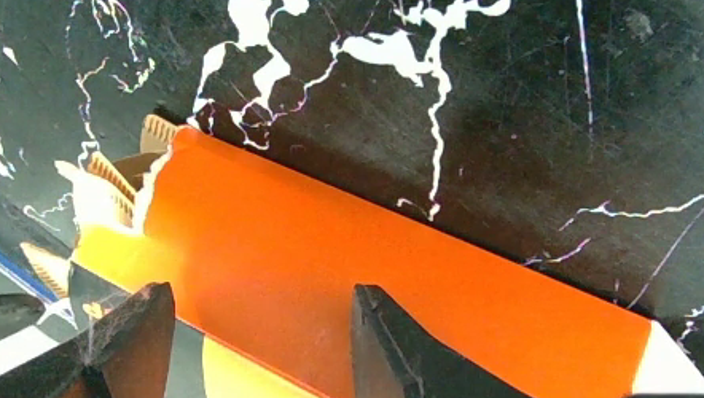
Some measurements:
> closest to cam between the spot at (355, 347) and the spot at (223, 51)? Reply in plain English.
The spot at (355, 347), by the look of it.
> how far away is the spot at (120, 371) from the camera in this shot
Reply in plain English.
About 3.9 in.
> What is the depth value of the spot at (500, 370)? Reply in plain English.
6.0 in, roughly.
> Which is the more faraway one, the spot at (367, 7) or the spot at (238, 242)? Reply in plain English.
The spot at (238, 242).
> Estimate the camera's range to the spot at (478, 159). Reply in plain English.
The camera is 6.2 in from the spot at (478, 159).
